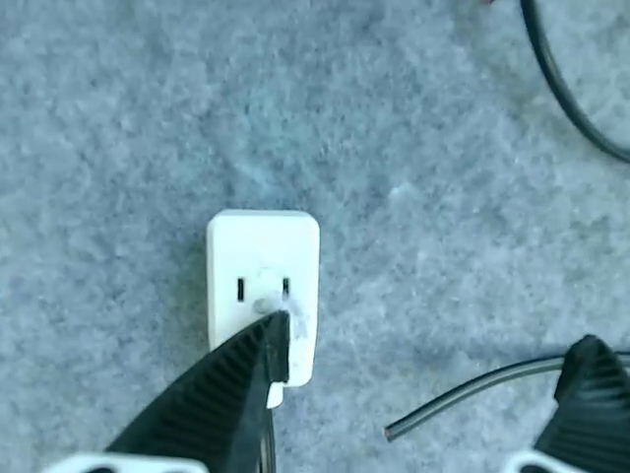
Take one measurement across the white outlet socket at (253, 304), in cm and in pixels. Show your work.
Real size ≈ 3.1 cm
Edge pixels: (207, 304), (317, 304)
Apparent size = 317 − 207 = 110 px
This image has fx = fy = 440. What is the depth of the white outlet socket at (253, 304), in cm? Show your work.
Distance = focal length × real size / apparent size = 440 × 3.1 / 110 = 12.4 cm
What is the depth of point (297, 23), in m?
0.13
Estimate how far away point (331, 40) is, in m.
0.13
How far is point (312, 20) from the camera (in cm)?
12.7
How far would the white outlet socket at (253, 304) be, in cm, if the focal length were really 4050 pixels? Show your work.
Distance = focal length × real size / apparent size = 4050 × 3.1 / 110 = 114.1 cm
